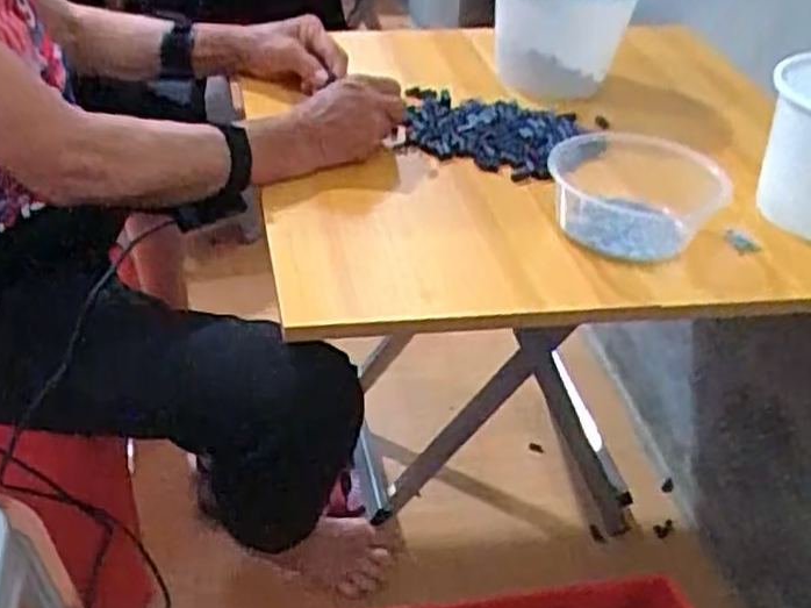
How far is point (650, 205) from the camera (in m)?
0.740
